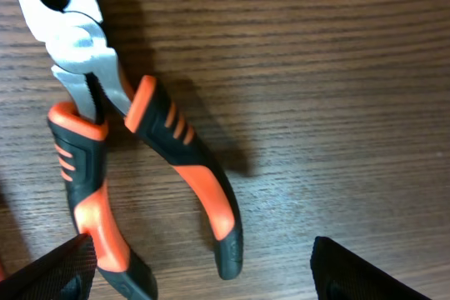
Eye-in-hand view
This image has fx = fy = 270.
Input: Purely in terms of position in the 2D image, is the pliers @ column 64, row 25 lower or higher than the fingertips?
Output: Higher
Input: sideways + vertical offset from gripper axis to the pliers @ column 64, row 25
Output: 3.7 centimetres to the left, then 7.1 centimetres up
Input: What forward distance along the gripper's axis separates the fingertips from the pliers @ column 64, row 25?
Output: Around 0.7 centimetres
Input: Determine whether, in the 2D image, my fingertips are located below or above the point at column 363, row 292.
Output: Above
